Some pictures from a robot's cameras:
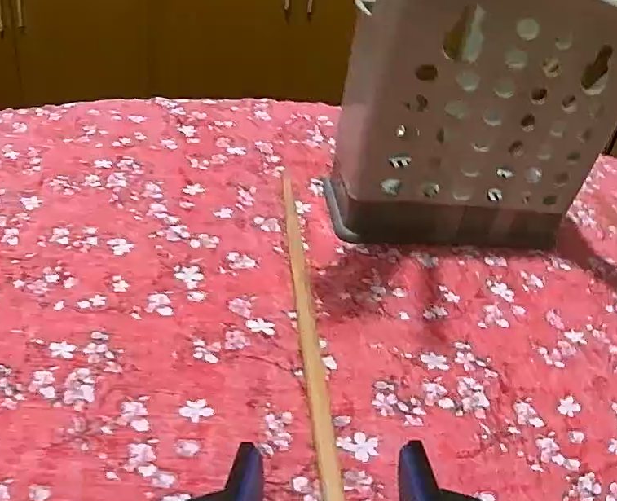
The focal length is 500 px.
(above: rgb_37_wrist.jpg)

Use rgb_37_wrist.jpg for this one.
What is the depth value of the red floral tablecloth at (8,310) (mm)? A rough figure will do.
182 millimeters
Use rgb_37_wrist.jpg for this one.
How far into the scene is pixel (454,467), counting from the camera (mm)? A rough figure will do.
151 millimeters
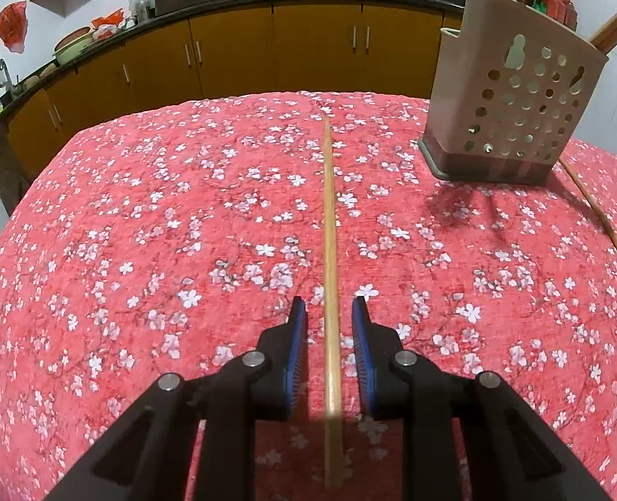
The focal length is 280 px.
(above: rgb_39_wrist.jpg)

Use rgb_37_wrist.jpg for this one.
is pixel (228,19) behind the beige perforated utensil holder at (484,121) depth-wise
Yes
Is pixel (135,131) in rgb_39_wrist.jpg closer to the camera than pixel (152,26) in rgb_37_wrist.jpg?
Yes
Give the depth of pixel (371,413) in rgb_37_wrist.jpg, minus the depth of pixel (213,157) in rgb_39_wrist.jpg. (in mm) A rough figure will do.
-45 millimeters
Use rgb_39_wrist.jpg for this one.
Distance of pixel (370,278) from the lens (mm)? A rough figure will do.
140 millimeters
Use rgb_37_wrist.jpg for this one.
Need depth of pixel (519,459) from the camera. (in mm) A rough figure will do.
155 millimeters
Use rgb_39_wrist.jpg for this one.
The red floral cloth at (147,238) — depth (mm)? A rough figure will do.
162 millimeters
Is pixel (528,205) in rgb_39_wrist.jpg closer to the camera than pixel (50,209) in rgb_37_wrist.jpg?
Yes
